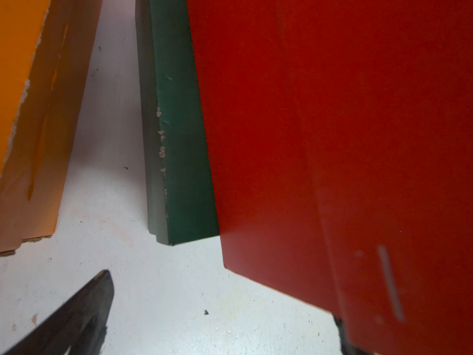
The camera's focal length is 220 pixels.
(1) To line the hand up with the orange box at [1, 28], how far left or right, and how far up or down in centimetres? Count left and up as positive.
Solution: (10.6, 9.4)
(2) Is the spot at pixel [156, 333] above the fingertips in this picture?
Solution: no
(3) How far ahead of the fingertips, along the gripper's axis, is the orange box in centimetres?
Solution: 6.0
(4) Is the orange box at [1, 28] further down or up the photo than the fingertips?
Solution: up
